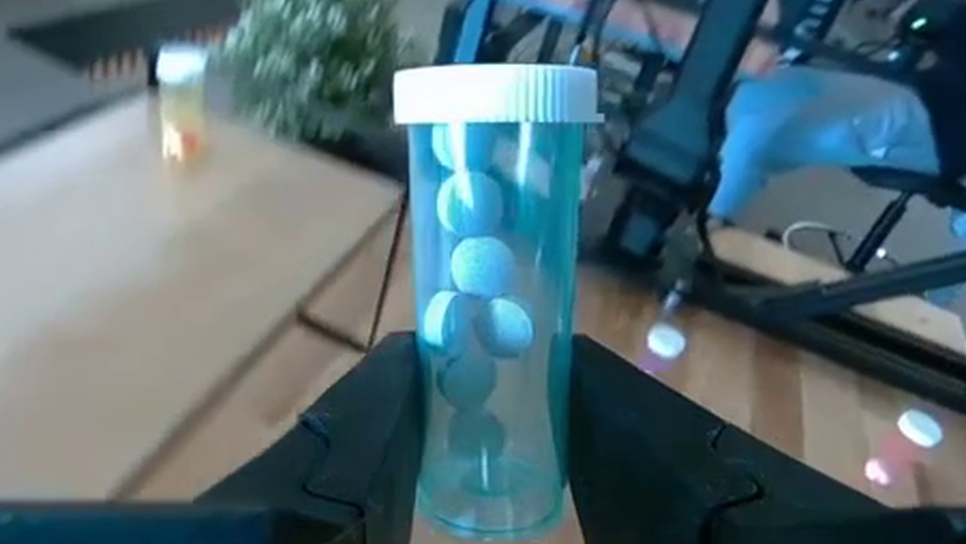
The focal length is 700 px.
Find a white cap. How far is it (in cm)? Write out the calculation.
Location: (502, 93)
Endpoints: (393, 94), (596, 94)
Span in pixels = 596 - 393 = 203 px
Real span: about 2.7 cm
Depth = focal length * real span / span in pixels = 700 * 2.7 / 203 = 9.3 cm
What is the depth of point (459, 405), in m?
0.094
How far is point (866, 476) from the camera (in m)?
0.535
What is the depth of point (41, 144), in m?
0.405
